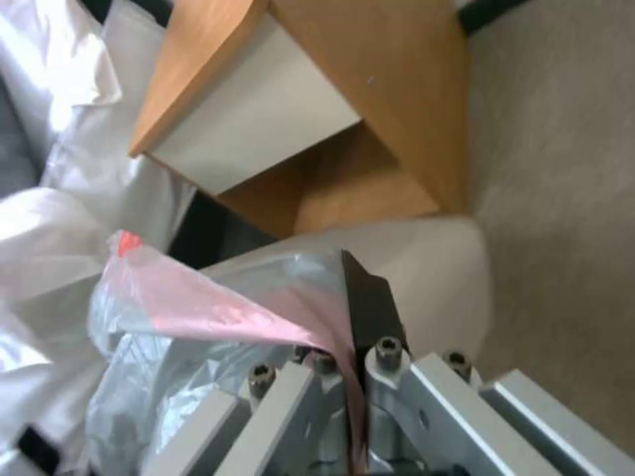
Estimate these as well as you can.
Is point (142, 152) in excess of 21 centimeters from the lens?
Yes.
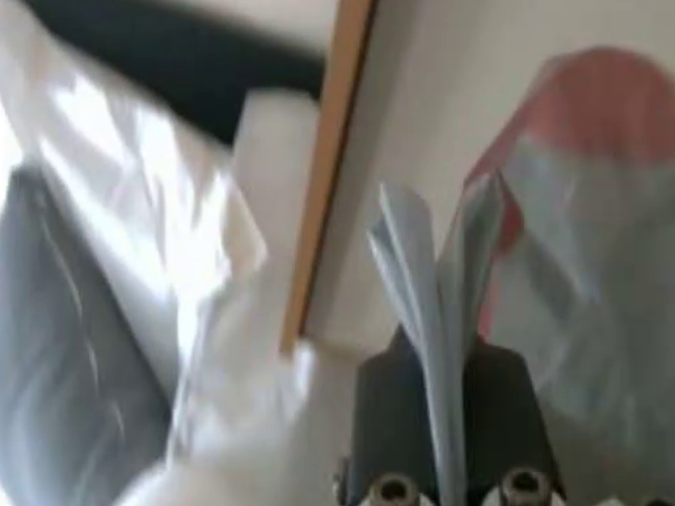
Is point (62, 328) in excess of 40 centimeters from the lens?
Yes.
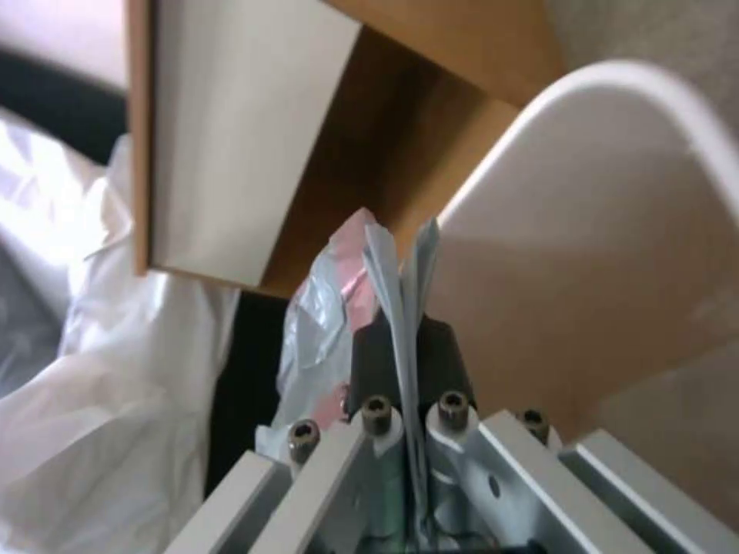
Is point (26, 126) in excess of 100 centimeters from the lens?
No.
